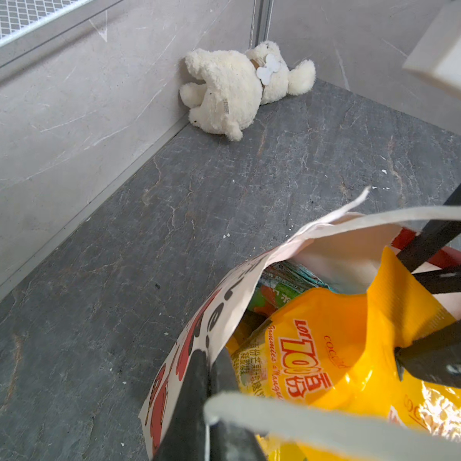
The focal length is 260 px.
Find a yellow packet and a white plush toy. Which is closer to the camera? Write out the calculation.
Yellow packet: at (317, 359), depth: about 11.4 cm
White plush toy: at (250, 80), depth: about 48.7 cm
Depths: 11.4 < 48.7
Closer: yellow packet
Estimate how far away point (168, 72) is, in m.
0.488
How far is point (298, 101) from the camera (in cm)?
58.8
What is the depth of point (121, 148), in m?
0.481
